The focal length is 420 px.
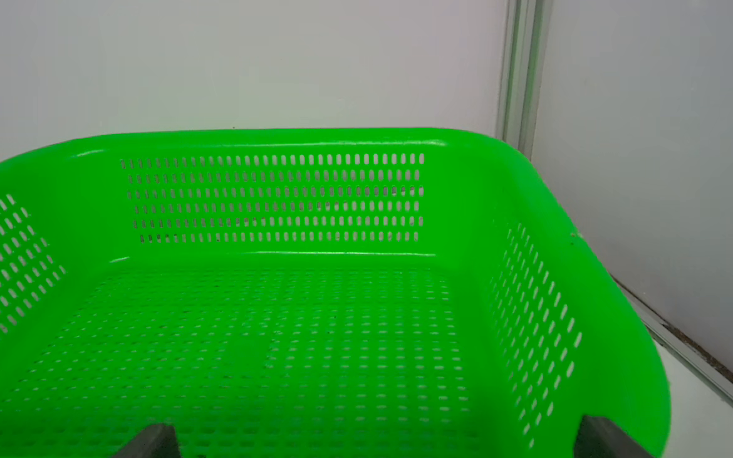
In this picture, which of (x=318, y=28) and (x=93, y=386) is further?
(x=318, y=28)

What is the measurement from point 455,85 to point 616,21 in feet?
0.528

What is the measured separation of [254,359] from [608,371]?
200 millimetres

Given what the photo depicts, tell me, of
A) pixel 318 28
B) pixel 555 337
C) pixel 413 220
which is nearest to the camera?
pixel 555 337

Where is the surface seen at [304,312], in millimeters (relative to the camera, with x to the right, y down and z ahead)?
(-43, 53, 298)

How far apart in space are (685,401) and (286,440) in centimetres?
22.0

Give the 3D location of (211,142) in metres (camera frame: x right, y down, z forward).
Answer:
(-0.110, -0.058, 0.298)

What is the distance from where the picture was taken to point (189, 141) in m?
0.300

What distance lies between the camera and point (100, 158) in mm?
309

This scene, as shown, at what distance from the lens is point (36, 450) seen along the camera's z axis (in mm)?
231

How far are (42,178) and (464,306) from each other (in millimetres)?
307

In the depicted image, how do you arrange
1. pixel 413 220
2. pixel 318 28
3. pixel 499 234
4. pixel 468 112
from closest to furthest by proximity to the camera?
pixel 499 234 < pixel 413 220 < pixel 318 28 < pixel 468 112

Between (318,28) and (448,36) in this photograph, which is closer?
(318,28)

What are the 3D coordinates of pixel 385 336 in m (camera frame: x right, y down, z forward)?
(0.013, 0.064, 0.281)

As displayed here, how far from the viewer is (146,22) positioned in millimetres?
341

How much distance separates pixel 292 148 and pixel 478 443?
203mm

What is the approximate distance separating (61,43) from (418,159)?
0.979 feet

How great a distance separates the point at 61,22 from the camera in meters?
0.325

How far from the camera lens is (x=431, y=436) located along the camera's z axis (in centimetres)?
22.9

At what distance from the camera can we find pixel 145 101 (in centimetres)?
36.9

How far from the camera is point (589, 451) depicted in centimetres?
9.2

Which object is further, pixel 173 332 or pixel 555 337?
pixel 173 332

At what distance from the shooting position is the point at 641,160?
335 mm
